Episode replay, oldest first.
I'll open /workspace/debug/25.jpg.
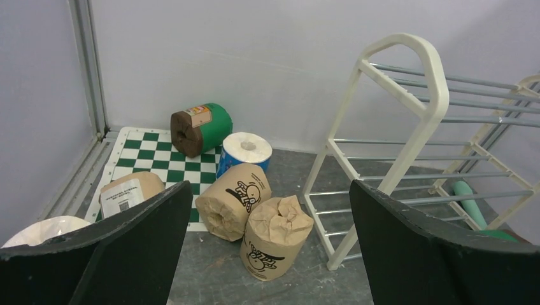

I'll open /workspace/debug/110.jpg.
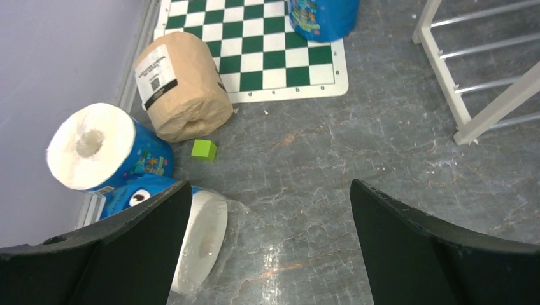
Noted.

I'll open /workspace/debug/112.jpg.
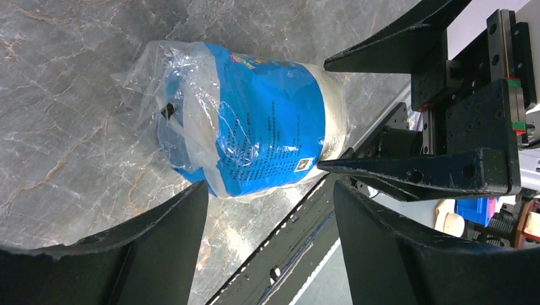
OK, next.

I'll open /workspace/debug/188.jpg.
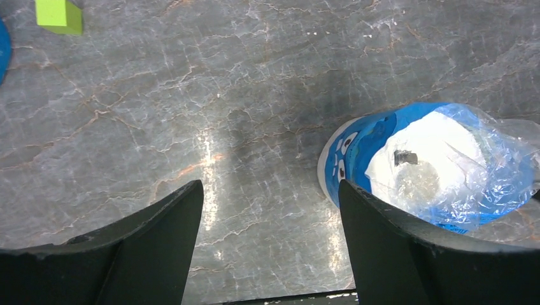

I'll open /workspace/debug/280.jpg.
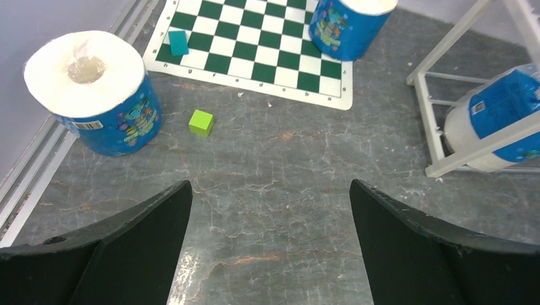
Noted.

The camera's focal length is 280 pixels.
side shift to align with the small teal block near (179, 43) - left by 5.7 inches
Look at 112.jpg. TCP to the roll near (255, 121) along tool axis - 1.8 inches
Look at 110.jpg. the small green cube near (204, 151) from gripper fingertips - 9.9 inches
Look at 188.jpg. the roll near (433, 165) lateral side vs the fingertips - right
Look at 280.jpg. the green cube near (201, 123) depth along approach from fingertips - 7.2 inches
